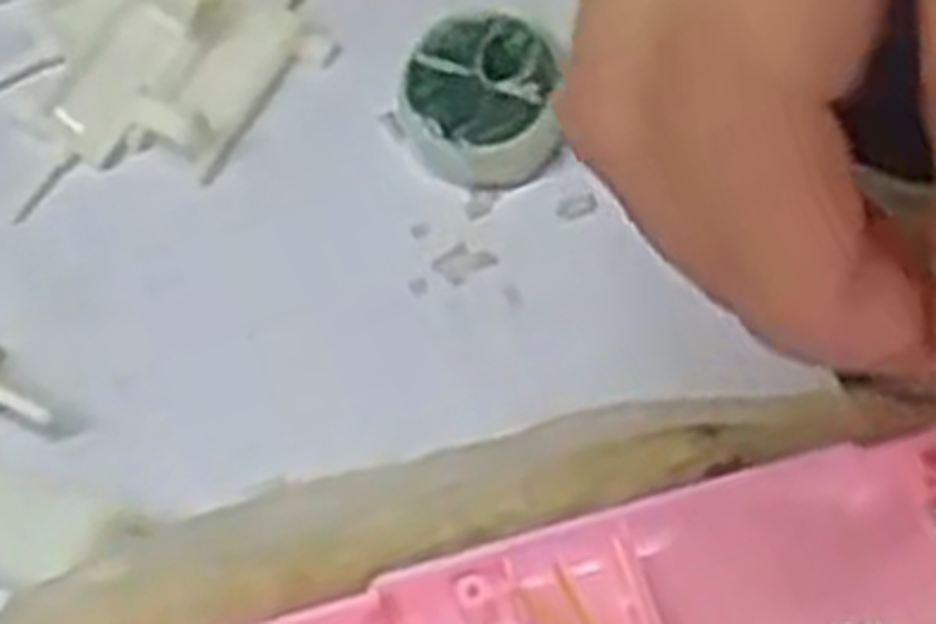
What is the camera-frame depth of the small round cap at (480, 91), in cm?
38.0
